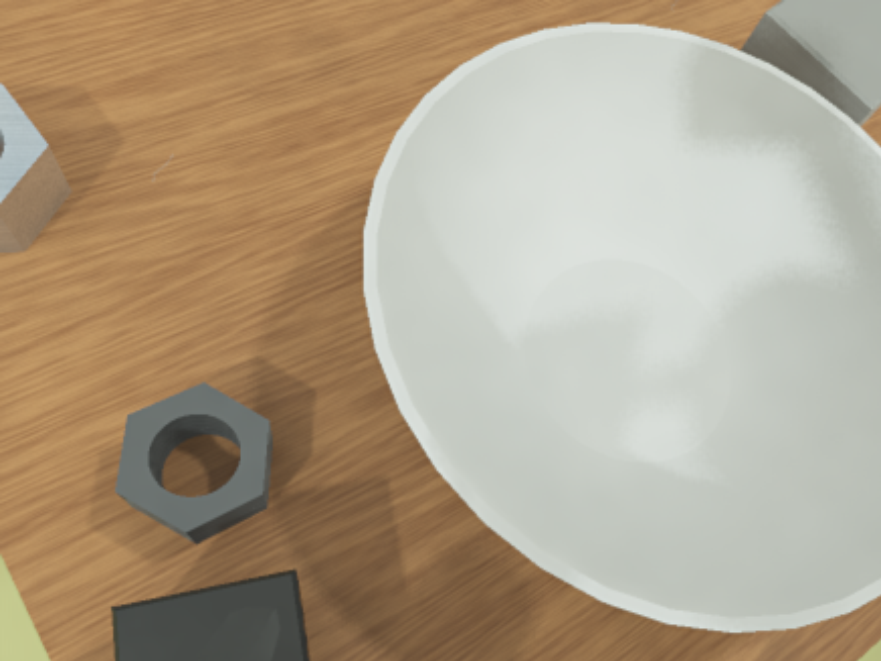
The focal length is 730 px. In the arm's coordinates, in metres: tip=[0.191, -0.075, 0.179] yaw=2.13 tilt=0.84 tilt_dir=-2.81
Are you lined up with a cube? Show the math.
Cube: at (841, 49)
Where the gripper would land if it went straight down: (452, 645)
Gap right in the picture ≈ 0.119 m
Gap up in the picture ≈ 0.182 m
Picture right, in the arm's axes = (cos(yaw), sin(yaw)) = (cos(2.13), sin(2.13)) = (-0.531, 0.848)
Picture up, in the arm's axes = (-sin(yaw), cos(yaw)) = (-0.848, -0.531)
Move = gap right · picture right + gap up · picture up = 0.119 · (-0.531, 0.848) + 0.182 · (-0.848, -0.531) = (-0.218, 0.004) m
New position = tip + move = (0.191, -0.075) + (-0.218, 0.004) = (-0.027, -0.071) m
Length of the move = √((-0.218)² + 0.004²) = 0.218 m
Lined up (within 0.02 m)? 0.218 ≥ 0.02, so no
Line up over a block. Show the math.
Block: at (180, 635)
Where the gripper would land if it went straight down: (452, 645)
Gap right in the picture ≈ -0.059 m
Gap up in the picture ≈ 0.002 m
Picture right, in the arm's axes = (cos(yaw), sin(yaw)) = (cos(2.13), sin(2.13)) = (-0.531, 0.848)
Picture up, in the arm's axes = (-sin(yaw), cos(yaw)) = (-0.848, -0.531)
Move = gap right · picture right + gap up · picture up = -0.059 · (-0.531, 0.848) + 0.002 · (-0.848, -0.531) = (0.030, -0.051) m
New position = tip + move = (0.191, -0.075) + (0.030, -0.051) = (0.221, -0.126) m
Length of the move = √(0.030² + (-0.051)²) = 0.059 m
Lined up to begin with (within 0.02 m)? 0.059 ≥ 0.02, so no
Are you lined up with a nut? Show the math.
Nut: at (178, 427)
Where the gripper would land if it went straight down: (452, 645)
Gap right in the picture ≈ -0.071 m
Gap up in the picture ≈ 0.051 m
Picture right, in the arm's axes = (cos(yaw), sin(yaw)) = (cos(2.13), sin(2.13)) = (-0.531, 0.848)
Picture up, in the arm's axes = (-sin(yaw), cos(yaw)) = (-0.848, -0.531)
Move = gap right · picture right + gap up · picture up = -0.071 · (-0.531, 0.848) + 0.051 · (-0.848, -0.531) = (-0.006, -0.087) m
New position = tip + move = (0.191, -0.075) + (-0.006, -0.087) = (0.185, -0.162) m
Length of the move = √((-0.006)² + (-0.087)²) = 0.087 m
Lined up (within 0.02 m)? 0.087 ≥ 0.02, so no
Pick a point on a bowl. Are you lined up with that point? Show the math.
Bowl: at (675, 328)
Where the gripper would land if it went straight down: (452, 645)
Gap right in the picture ≈ 0.071 m
Gap up in the picture ≈ 0.096 m
Picture right, in the arm's axes = (cos(yaw), sin(yaw)) = (cos(2.13), sin(2.13)) = (-0.531, 0.848)
Picture up, in the arm's axes = (-sin(yaw), cos(yaw)) = (-0.848, -0.531)
Move = gap right · picture right + gap up · picture up = 0.071 · (-0.531, 0.848) + 0.096 · (-0.848, -0.531) = (-0.119, 0.009) m
New position = tip + move = (0.191, -0.075) + (-0.119, 0.009) = (0.072, -0.066) m
Length of the move = √((-0.119)² + 0.009²) = 0.119 m
Lined up (within 0.02 m)? 0.119 ≥ 0.02, so no
